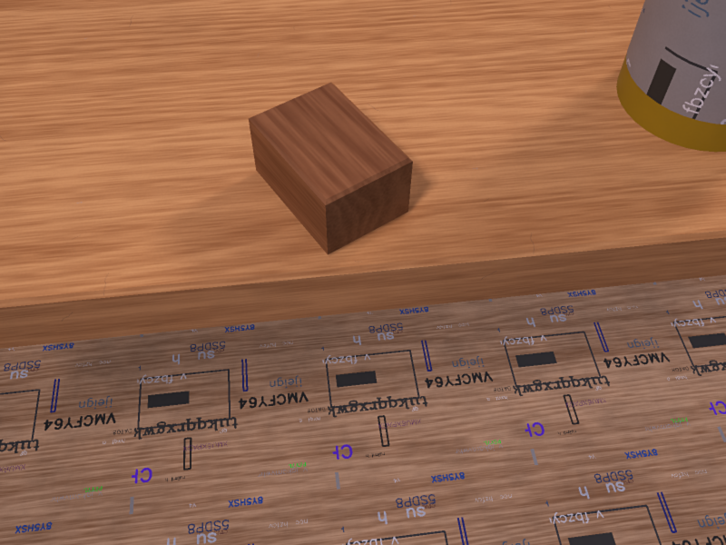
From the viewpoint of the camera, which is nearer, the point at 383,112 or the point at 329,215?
the point at 329,215

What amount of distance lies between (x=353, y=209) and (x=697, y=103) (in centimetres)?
14.6

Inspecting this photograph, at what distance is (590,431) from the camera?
3.876 ft

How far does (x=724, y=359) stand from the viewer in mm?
1264

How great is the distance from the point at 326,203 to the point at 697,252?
0.149m

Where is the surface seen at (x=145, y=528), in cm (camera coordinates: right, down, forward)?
(-31.9, 37.5, 108.4)

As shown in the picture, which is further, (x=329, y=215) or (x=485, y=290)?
(x=485, y=290)

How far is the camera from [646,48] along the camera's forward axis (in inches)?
11.75

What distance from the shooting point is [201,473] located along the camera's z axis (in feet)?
3.720

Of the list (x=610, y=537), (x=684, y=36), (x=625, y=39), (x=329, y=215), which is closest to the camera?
(x=329, y=215)

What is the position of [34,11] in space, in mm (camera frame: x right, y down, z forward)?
(-161, -128, 362)

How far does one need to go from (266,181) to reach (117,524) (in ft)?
3.112

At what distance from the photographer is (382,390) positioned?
122.2 cm

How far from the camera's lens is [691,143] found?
0.307 meters

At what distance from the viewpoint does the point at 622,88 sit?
324mm

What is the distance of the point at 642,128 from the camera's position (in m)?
0.316

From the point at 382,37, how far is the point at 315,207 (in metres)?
0.131
